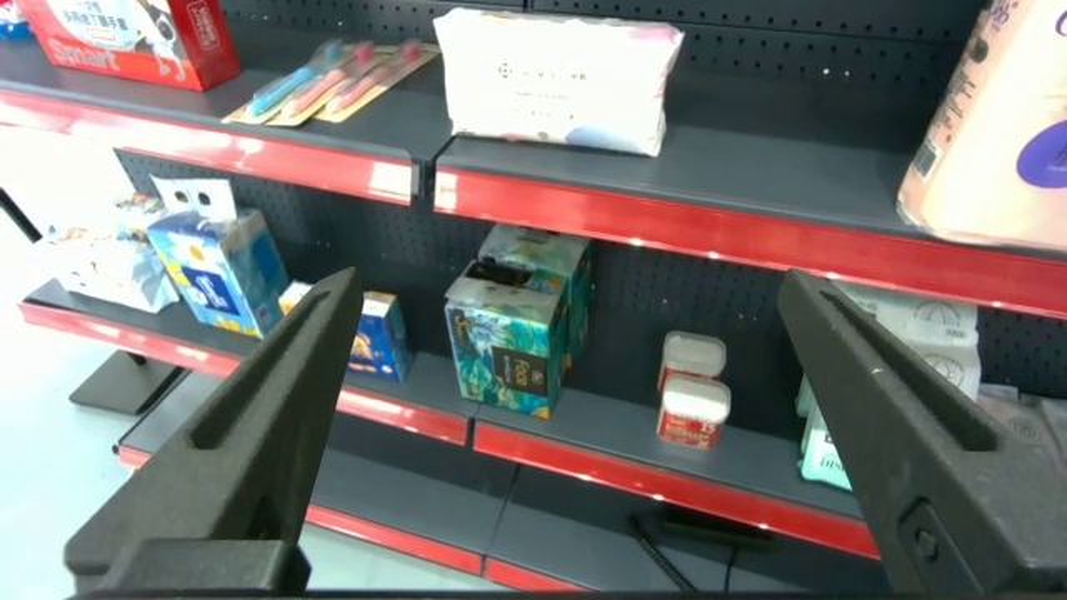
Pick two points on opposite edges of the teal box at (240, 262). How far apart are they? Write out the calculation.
Physical span ≈ 15.8 cm
Edge pixels: (182, 292), (274, 246)
Span in the image = √((274 − 182)² + (292 − 246)²) = 103 px
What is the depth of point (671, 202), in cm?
43.5
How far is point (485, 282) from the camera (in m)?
0.658
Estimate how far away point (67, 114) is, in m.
0.580
